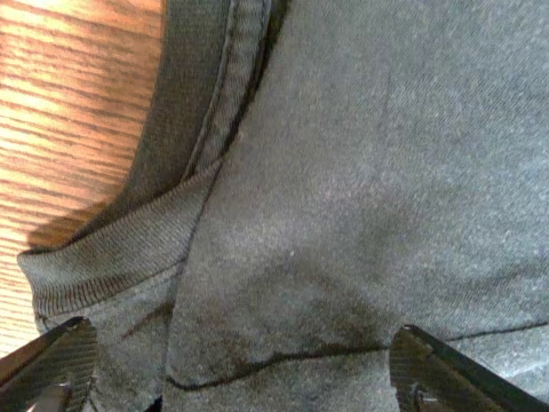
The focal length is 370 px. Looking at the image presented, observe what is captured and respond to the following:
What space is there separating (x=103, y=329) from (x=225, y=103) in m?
0.080

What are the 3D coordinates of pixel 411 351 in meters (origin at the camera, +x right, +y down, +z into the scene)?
(0.031, 0.034, 0.088)

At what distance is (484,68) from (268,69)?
55 mm

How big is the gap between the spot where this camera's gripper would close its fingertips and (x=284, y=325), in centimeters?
2.9

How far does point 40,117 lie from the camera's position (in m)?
0.097

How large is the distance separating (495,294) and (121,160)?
12.1 centimetres

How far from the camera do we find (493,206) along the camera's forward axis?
4.35 inches

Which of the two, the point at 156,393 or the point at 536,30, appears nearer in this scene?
the point at 536,30

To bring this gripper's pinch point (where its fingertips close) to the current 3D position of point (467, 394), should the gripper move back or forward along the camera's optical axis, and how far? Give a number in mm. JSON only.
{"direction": "back", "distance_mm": 27}

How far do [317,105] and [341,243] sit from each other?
0.040 m

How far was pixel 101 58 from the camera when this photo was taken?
93 millimetres

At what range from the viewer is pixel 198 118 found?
0.097 m

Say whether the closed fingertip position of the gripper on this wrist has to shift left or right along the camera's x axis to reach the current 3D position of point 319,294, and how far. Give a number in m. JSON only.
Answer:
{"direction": "right", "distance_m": 0.022}

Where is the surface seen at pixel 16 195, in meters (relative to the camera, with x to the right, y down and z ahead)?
(-0.076, -0.003, 0.104)

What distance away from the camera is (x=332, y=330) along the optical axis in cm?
12.3

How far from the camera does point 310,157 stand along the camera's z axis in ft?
0.331

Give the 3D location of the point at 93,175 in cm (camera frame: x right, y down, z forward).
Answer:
(-5.2, -0.9, 10.4)

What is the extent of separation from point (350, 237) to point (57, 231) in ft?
0.290

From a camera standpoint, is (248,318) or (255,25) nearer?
(255,25)

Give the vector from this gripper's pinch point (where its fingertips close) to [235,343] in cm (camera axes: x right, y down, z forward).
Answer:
(-0.5, 1.1, 2.6)

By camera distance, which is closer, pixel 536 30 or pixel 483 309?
pixel 536 30

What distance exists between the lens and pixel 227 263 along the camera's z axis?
10.9 centimetres

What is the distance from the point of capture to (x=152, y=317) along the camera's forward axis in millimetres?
117

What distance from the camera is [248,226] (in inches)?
4.13
